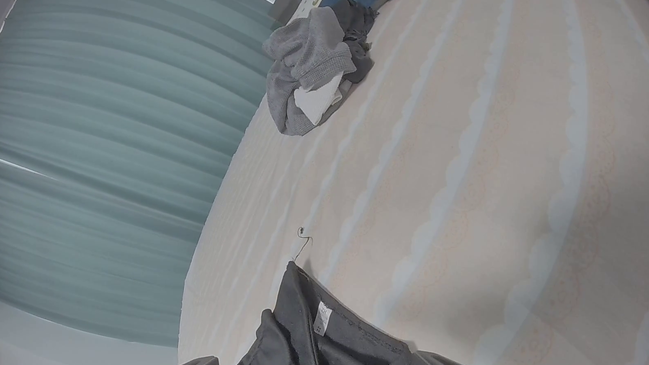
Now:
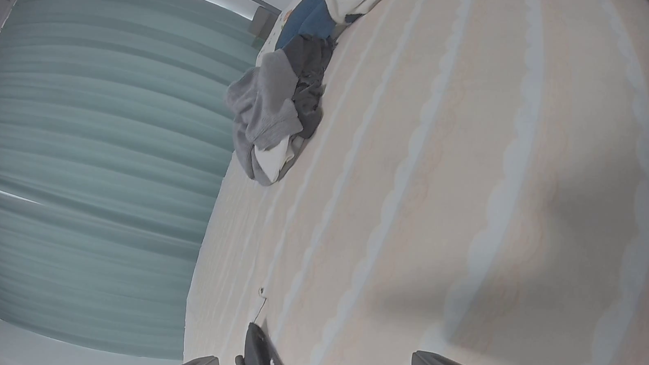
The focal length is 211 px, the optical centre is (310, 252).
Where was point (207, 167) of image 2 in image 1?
[214, 145]
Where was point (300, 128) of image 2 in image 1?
[353, 69]
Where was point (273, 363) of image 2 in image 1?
[324, 306]
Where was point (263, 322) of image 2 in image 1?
[305, 263]
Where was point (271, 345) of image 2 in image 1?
[319, 286]
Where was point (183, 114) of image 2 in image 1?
[196, 89]
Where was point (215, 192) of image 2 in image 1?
[223, 169]
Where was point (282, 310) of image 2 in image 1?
[337, 240]
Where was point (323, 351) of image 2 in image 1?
[414, 266]
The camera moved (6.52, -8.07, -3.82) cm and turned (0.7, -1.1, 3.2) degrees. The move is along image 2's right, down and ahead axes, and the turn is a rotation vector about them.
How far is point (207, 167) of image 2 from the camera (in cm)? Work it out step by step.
Same point in image 1: (214, 145)
Lens distortion: too large to triangulate
Depth by eye: about 135.9 cm
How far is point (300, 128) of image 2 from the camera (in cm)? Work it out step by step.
Same point in image 1: (353, 69)
Lens distortion: too large to triangulate
Depth by eye: about 27.2 cm
